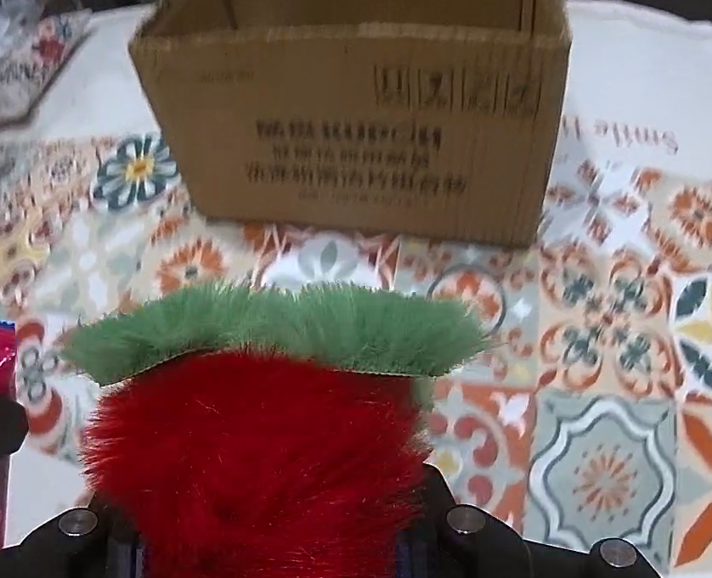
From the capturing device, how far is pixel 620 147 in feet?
1.24

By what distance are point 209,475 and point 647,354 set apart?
11.41 inches

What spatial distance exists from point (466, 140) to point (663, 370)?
181 millimetres

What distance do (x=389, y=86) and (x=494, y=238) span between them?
12.7 cm

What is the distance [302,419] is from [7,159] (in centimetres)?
54.8

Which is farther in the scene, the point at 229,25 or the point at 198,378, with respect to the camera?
the point at 229,25

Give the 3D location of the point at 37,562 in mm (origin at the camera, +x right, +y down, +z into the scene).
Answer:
(-45, 41, 59)

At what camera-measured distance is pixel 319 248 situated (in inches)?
13.70

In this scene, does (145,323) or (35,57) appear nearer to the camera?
(145,323)

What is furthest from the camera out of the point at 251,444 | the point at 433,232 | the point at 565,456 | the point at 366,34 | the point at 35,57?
the point at 35,57

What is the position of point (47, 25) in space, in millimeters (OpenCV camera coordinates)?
(-386, -350, 530)

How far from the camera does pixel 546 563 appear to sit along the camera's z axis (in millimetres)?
75

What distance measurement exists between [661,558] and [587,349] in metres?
0.13

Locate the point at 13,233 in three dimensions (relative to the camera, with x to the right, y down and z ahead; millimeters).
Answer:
(-302, -50, 392)

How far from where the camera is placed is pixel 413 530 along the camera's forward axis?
3.07 inches

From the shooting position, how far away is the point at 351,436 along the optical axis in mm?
79

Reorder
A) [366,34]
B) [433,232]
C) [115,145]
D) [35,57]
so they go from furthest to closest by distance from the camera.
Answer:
[35,57] → [115,145] → [433,232] → [366,34]

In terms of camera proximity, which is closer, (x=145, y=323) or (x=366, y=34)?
(x=145, y=323)

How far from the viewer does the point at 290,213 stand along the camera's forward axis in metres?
0.34

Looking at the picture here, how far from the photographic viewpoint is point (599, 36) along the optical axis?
1.545ft

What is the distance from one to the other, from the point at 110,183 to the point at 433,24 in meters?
0.30

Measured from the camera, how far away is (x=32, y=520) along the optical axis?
0.25m

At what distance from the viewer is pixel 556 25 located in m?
0.23
